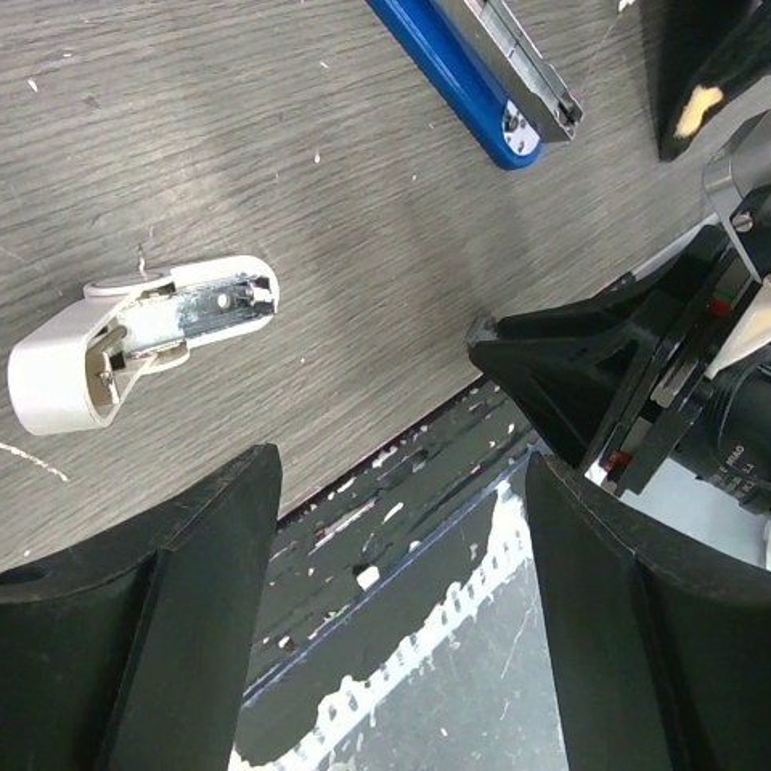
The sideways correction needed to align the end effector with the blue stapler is 26 millimeters to the right.
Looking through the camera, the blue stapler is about 252 millimeters away.
